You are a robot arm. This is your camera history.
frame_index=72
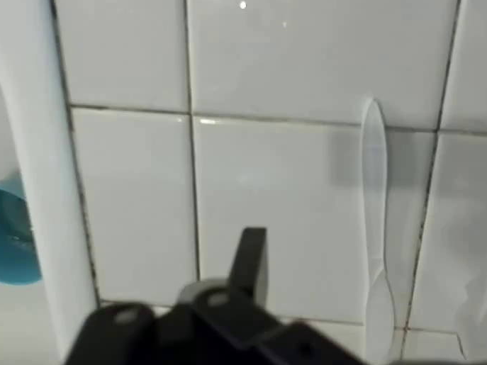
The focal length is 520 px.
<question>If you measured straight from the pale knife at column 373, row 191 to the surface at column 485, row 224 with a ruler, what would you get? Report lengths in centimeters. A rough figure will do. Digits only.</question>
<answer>6</answer>
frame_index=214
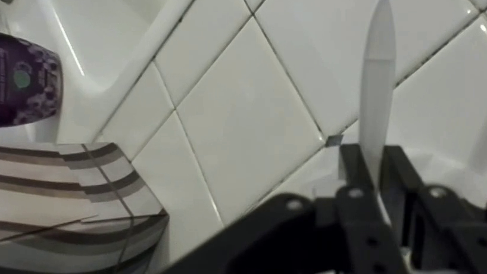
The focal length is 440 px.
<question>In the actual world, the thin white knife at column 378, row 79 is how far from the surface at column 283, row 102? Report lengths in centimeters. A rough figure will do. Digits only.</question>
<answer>14</answer>
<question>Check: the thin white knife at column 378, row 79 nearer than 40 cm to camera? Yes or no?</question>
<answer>Yes.</answer>
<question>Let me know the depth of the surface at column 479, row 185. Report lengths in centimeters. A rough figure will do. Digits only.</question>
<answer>20</answer>
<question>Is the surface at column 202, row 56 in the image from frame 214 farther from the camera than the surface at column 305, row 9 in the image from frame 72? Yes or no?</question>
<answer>Yes.</answer>
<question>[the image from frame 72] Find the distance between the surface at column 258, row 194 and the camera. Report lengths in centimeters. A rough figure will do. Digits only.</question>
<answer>26</answer>
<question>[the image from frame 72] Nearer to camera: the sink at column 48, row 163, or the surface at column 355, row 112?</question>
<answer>surface at column 355, row 112</answer>
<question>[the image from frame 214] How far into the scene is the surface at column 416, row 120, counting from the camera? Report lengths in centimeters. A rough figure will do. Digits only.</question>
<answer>23</answer>
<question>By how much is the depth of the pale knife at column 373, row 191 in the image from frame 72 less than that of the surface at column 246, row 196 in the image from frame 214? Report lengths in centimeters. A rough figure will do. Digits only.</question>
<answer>8</answer>
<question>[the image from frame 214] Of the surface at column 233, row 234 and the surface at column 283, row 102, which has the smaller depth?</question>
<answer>surface at column 233, row 234</answer>
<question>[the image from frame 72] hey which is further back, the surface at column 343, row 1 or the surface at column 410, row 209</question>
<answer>surface at column 410, row 209</answer>
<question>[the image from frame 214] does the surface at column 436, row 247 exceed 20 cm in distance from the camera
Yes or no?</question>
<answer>No.</answer>
